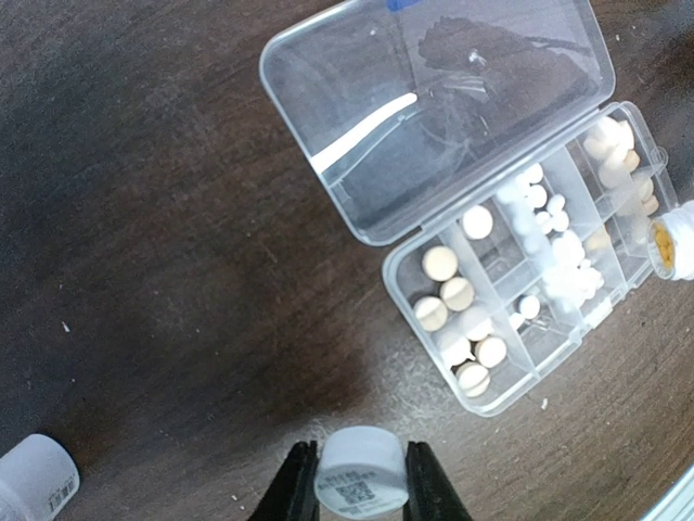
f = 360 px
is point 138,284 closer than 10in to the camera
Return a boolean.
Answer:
true
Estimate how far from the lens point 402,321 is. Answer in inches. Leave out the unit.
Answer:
4.9
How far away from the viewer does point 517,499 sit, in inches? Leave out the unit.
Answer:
5.4
